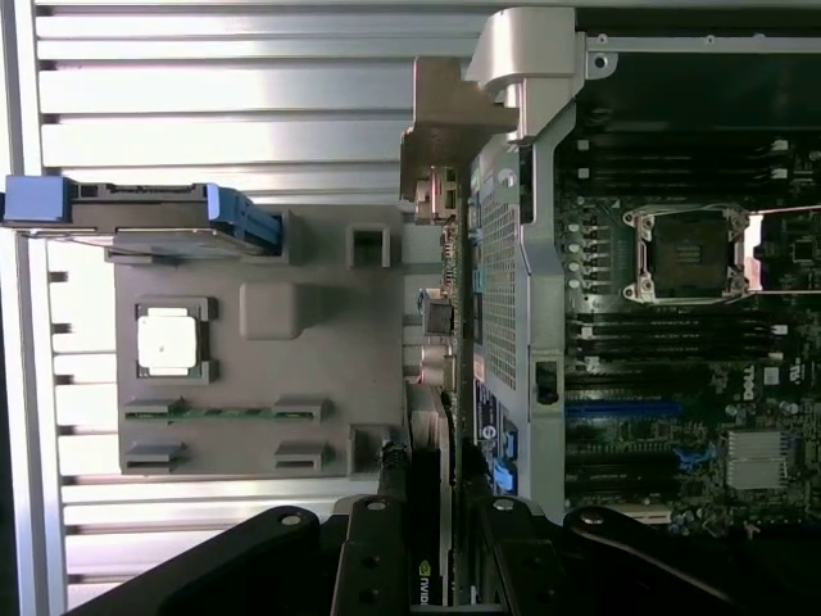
Input: Find the true width of the CPU socket at pixel column 688, row 244. Use centimetres. Roughly is fine.
Output: around 8 cm
